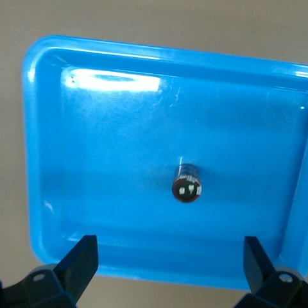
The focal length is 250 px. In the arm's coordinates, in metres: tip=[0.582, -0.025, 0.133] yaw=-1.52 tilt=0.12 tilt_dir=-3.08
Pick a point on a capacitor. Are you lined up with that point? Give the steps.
Capacitor: pixel (187, 183)
Going straight down, the gripper lands at: (175, 199)
Gap right in the picture ≈ 0.012 m
Gap up in the picture ≈ 0.017 m
Picture right, in the arm's axes = (cos(yaw), sin(yaw)) = (cos(-1.52), sin(-1.52)) = (0.051, -0.999)
Picture up, in the arm's axes = (-sin(yaw), cos(yaw)) = (0.999, 0.051)
Move = gap right * picture right + gap up * picture up = 0.012 * (0.051, -0.999) + 0.017 * (0.999, 0.051) = (0.018, -0.011) m
Target = tip + move = (0.582, -0.025) + (0.018, -0.011) = (0.600, -0.036) m
Length of the move = sqrt(0.018^2 + (-0.011)^2) = 0.021 m
Lined up (within 0.02 m)? 0.021 >= 0.02, so no
